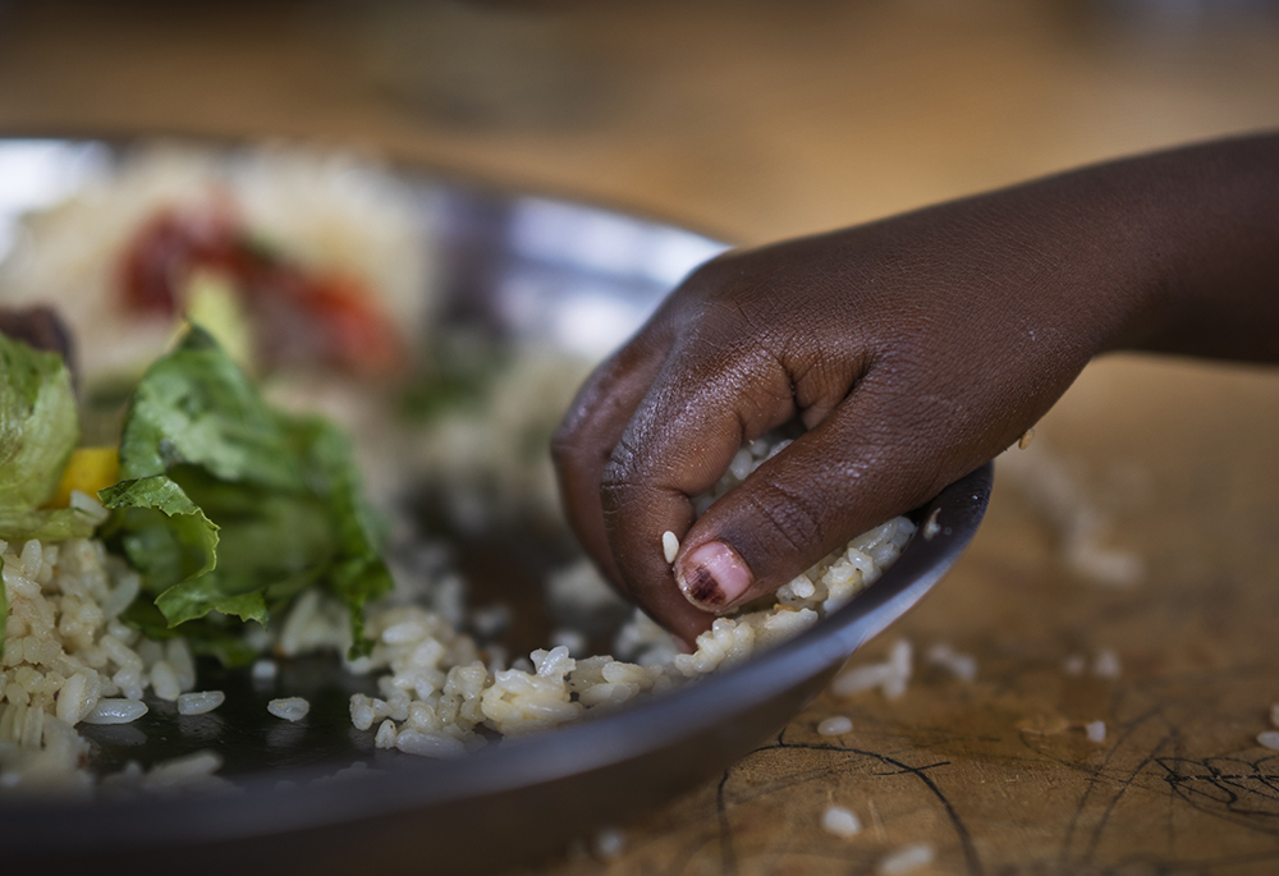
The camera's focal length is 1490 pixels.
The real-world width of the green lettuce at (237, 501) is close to 6.0 centimeters.
